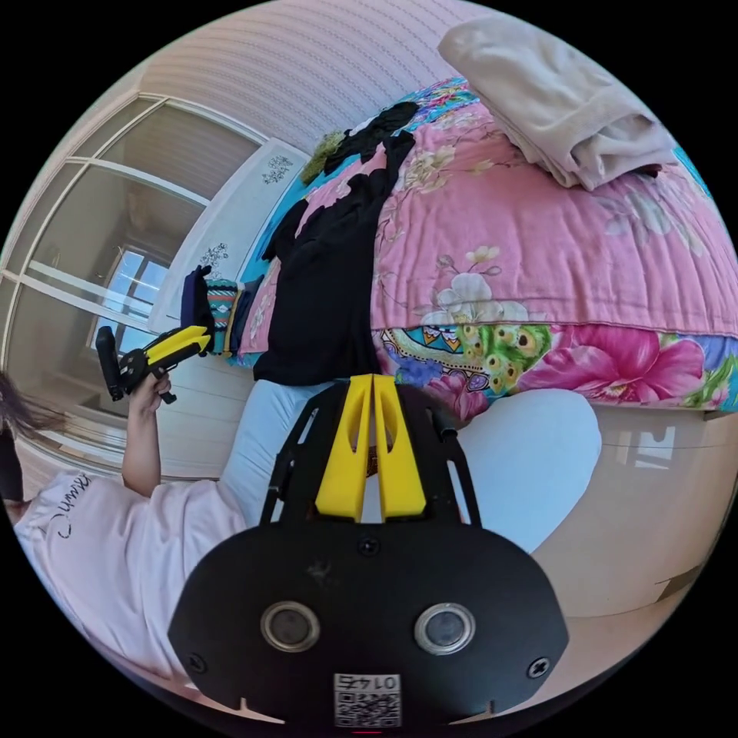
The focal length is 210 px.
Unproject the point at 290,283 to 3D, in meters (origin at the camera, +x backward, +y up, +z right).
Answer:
(-0.636, 0.304, -0.259)

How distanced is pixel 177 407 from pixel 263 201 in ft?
5.913

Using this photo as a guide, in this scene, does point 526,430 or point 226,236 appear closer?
point 526,430

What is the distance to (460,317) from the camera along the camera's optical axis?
284 millimetres

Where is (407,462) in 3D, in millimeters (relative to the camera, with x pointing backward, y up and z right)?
(-72, -30, 13)

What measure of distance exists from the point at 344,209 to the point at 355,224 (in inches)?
6.18

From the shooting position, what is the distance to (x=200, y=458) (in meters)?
1.399

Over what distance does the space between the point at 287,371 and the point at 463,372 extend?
46.6cm

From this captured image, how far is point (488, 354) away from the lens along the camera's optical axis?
274mm

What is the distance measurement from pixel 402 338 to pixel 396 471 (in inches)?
11.99

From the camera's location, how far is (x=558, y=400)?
214 millimetres

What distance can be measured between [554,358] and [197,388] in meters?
1.913

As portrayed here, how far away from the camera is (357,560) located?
41 mm

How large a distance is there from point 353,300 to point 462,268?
0.228 m

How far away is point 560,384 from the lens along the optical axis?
0.222m

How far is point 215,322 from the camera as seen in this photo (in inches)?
33.43

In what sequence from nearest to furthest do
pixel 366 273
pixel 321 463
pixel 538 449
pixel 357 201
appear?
pixel 321 463, pixel 538 449, pixel 366 273, pixel 357 201

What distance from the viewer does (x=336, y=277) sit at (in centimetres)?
48.2

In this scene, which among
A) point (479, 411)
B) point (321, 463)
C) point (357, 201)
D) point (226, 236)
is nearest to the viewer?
point (321, 463)

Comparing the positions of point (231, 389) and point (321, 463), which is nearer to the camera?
point (321, 463)

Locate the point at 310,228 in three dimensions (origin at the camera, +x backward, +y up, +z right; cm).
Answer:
(-69.3, 56.5, -22.7)

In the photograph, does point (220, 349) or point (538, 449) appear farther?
point (220, 349)

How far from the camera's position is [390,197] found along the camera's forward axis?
0.459 meters
